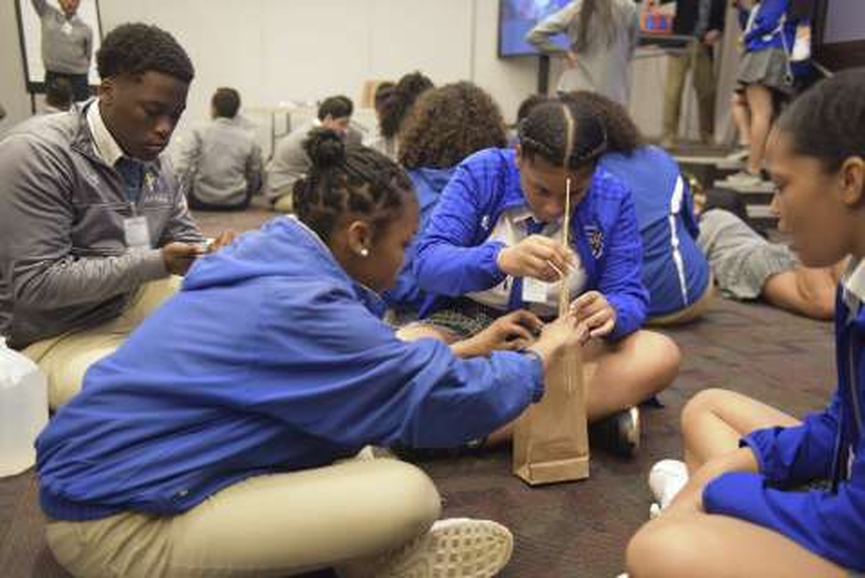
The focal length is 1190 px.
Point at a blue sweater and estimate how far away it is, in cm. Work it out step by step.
Position in the image: (260, 387)
Edges: (37, 441), (535, 358)
Size in the image = sqrt((535 - 37)^2 + (441 - 358)^2) = 505 px
Physical size: about 75.3 cm
Depth = focal length * physical size / size in the image = 1190 * 75.3 / 505 = 177.4 cm
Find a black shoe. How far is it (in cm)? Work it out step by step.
Position in the image: (618, 432)
Edges: (589, 438), (638, 427)
Size in the image = sqrt((638 - 589)^2 + (438 - 427)^2) = 50 px
Physical size: about 10.2 cm
Depth = focal length * physical size / size in the image = 1190 * 10.2 / 50 = 242.8 cm
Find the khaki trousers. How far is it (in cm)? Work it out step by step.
Position in the image: (94, 342)
Edges: (47, 378), (179, 277)
Size in the image = sqrt((179 - 47)^2 + (378 - 277)^2) = 166 px
Physical size: about 34.3 cm
Depth = focal length * physical size / size in the image = 1190 * 34.3 / 166 = 245.9 cm
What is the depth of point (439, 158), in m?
2.995
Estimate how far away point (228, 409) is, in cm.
177.0
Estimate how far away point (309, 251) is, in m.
1.823
